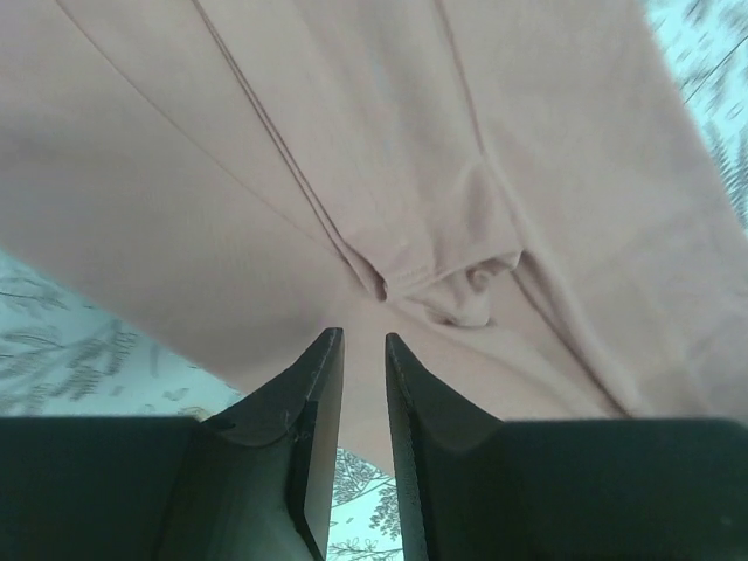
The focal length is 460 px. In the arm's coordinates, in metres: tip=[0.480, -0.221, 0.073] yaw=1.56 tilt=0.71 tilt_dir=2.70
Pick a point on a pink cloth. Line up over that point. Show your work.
Pink cloth: at (351, 151)
Where the gripper would land: (323, 300)
Offset right in the image ≈ 0.010 m
Offset up in the image ≈ 0.060 m
Image right, in the arm's axes = (cos(yaw), sin(yaw)) = (cos(1.56), sin(1.56)) = (0.011, 1.000)
Image up, in the arm's axes = (-sin(yaw), cos(yaw)) = (-1.000, 0.011)
Move = offset right × image right + offset up × image up = 0.010 × (0.011, 1.000) + 0.060 × (-1.000, 0.011) = (-0.060, 0.011) m
New position = tip + move = (0.480, -0.221) + (-0.060, 0.011) = (0.420, -0.210) m
Distance to move = √((-0.060)² + 0.011²) = 0.061 m
Lined up before moving (within 0.02 m)? 0.061 ≥ 0.02, so no
